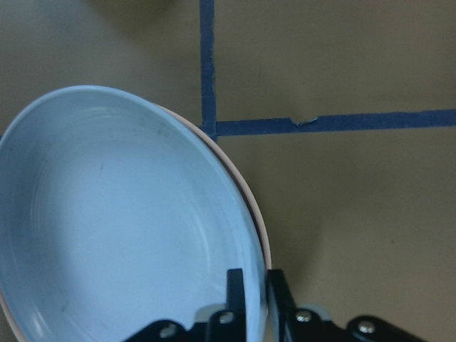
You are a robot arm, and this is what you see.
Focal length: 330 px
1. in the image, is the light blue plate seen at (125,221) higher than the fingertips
Yes.
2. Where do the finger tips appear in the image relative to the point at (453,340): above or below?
The finger tips appear above the point at (453,340) in the image.
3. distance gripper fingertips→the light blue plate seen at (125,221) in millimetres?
The gap is 87 millimeters.
